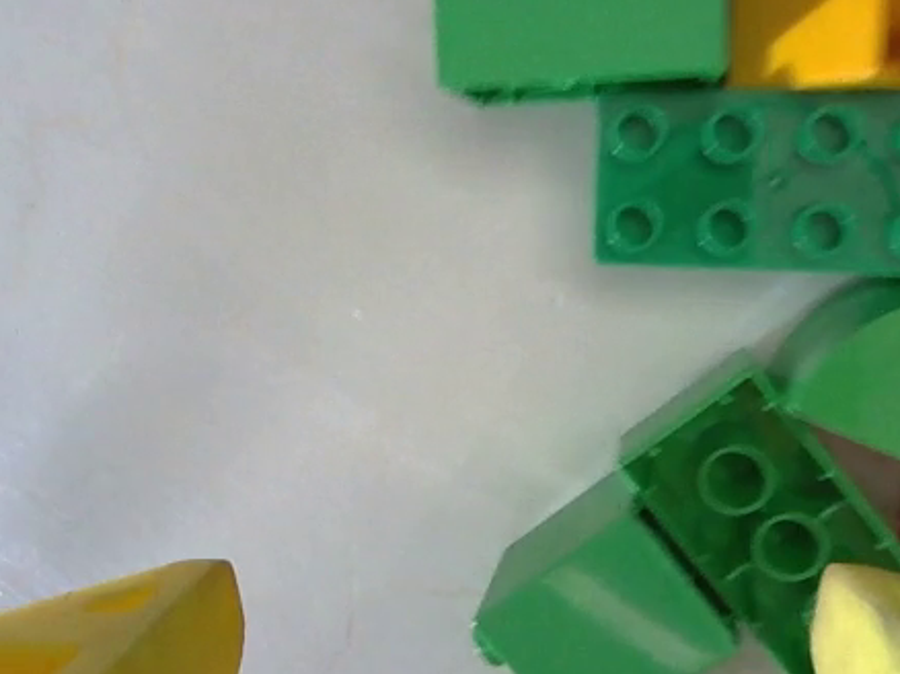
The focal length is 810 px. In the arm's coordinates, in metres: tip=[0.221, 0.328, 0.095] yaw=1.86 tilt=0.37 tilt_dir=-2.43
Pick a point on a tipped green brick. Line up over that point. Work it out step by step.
Tipped green brick: pixel (605, 609)
Where the gripper would land: (587, 422)
Gap right in the image ≈ 0.006 m
Gap up in the image ≈ -0.026 m
Image right, in the arm's axes = (cos(yaw), sin(yaw)) = (cos(1.86), sin(1.86)) = (-0.285, 0.958)
Image up, in the arm's axes = (-sin(yaw), cos(yaw)) = (-0.958, -0.285)
Move = gap right · image right + gap up · image up = 0.006 · (-0.285, 0.958) + (-0.026) · (-0.958, -0.285) = (0.023, 0.013) m
Goal = tip + move = (0.221, 0.328) + (0.023, 0.013) = (0.244, 0.341) m
Distance to move = √(0.023² + 0.013²) = 0.026 m
Lined up before moving (within 0.02 m)? 0.026 ≥ 0.02, so no
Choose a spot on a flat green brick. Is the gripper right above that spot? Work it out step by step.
Flat green brick: pixel (779, 179)
Where the gripper would land: (587, 422)
Gap right in the image ≈ 0.034 m
Gap up in the image ≈ 0.050 m
Image right, in the arm's axes = (cos(yaw), sin(yaw)) = (cos(1.86), sin(1.86)) = (-0.285, 0.958)
Image up, in the arm's axes = (-sin(yaw), cos(yaw)) = (-0.958, -0.285)
Move = gap right · image right + gap up · image up = 0.034 · (-0.285, 0.958) + 0.050 · (-0.958, -0.285) = (-0.058, 0.018) m
Goal = tip + move = (0.221, 0.328) + (-0.058, 0.018) = (0.163, 0.346) m
Distance to move = √((-0.058)² + 0.018²) = 0.061 m
Lined up (within 0.02 m)? 0.061 ≥ 0.02, so no
